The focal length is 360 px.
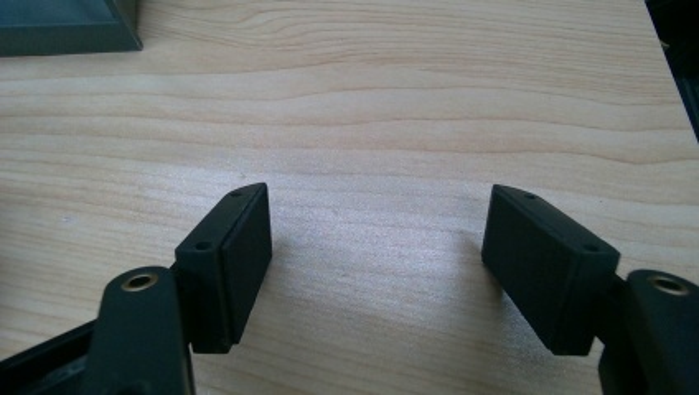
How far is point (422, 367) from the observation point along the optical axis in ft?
0.303

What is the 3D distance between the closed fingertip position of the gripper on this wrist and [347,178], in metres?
0.017

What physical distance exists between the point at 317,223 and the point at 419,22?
106mm

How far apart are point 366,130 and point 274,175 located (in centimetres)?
3.6

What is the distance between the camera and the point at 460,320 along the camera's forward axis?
0.322 ft

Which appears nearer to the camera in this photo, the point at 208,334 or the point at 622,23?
the point at 208,334

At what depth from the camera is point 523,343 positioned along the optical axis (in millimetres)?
95

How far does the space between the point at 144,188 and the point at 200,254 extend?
6.9 centimetres

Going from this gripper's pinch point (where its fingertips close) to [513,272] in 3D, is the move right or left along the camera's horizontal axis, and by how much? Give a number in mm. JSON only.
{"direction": "right", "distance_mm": 29}

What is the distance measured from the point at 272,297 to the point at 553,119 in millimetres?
117

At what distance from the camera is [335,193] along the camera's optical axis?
0.383 ft

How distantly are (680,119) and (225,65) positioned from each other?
0.176 metres

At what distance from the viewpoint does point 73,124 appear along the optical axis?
0.129 meters

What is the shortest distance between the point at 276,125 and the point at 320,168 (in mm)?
25

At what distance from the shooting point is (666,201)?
0.382 ft

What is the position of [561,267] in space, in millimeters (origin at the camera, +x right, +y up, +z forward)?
(40, -13, 67)

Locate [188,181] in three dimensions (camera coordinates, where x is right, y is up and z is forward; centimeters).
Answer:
(-5.3, 0.5, 11.8)

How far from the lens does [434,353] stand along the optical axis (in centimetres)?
9.4

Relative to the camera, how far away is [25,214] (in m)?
0.112

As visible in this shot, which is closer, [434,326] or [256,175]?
[434,326]

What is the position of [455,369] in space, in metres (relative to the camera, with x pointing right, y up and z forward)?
(0.028, -0.045, 0.092)

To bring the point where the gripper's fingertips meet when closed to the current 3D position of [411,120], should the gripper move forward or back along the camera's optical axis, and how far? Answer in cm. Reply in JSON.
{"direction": "forward", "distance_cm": 1.9}

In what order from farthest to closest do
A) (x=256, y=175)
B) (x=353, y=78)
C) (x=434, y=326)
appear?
(x=353, y=78) > (x=256, y=175) > (x=434, y=326)

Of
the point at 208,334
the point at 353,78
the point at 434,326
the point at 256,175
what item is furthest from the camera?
the point at 353,78

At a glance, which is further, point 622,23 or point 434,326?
point 622,23

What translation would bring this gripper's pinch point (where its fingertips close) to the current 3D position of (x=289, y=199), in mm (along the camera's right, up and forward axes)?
(-28, 6, 3)

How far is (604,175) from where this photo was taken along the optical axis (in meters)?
0.121
